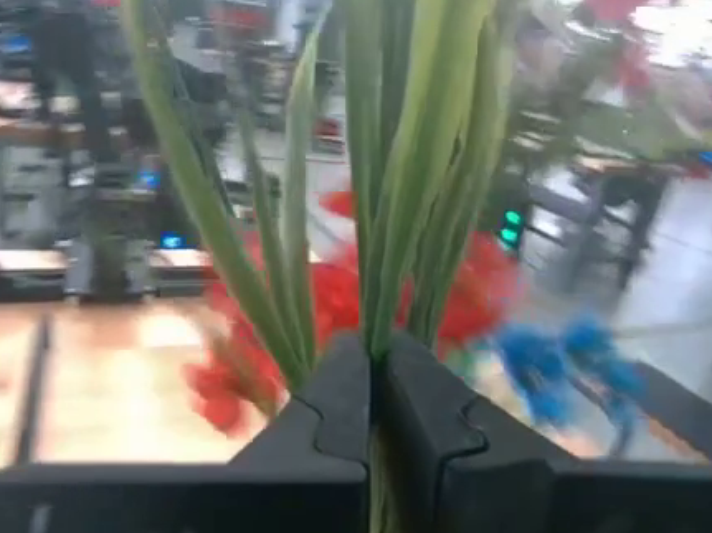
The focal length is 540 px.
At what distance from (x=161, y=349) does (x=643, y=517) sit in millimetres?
728

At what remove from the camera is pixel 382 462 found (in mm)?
84

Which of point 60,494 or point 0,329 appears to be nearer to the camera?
point 60,494

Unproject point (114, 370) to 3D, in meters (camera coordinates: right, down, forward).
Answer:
(-0.299, 0.129, 0.632)

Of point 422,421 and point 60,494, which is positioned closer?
point 60,494

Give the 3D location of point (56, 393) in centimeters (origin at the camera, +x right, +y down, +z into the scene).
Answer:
(-33.9, 14.4, 57.2)

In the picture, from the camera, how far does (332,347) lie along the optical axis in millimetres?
97

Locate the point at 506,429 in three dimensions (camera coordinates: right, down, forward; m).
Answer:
(0.019, 0.021, 0.069)

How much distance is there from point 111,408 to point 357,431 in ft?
1.928

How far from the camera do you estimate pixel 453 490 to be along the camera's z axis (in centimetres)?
5.7

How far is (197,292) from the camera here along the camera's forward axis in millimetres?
850

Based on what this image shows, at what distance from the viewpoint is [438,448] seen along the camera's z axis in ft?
0.206

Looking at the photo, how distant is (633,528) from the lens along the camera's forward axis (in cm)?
3.5

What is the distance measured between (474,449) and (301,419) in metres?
0.021

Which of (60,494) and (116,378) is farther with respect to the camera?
(116,378)

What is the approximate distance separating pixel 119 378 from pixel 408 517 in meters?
0.632

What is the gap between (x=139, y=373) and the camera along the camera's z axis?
0.639 m

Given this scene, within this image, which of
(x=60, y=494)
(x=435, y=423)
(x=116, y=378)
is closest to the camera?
(x=60, y=494)

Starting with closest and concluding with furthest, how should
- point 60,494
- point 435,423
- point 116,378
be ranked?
point 60,494
point 435,423
point 116,378

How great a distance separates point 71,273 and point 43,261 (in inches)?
3.85

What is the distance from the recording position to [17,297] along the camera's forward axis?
73.0 centimetres

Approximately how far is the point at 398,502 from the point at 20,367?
674mm

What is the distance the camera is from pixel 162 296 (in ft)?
2.715
